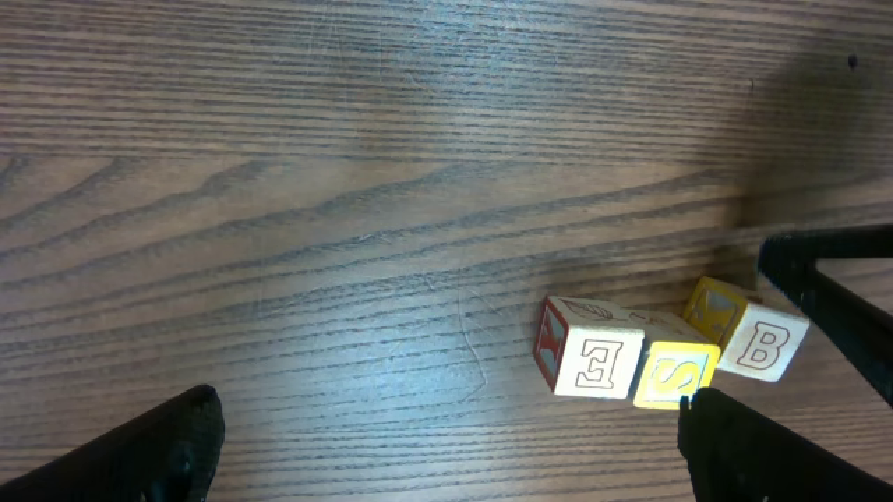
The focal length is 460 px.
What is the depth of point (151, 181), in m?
0.163
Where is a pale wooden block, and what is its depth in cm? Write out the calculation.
Pixel: (588, 350)
Edges: (536, 343), (639, 354)
Apparent size = sqrt((639 - 536)^2 + (354 - 343)^2) = 104 px
True size ≈ 4.0 cm
Distance = focal length * true size / apparent size = 460 * 4.0 / 104 = 17.7 cm
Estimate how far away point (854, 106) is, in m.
0.182
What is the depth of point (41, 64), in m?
0.149
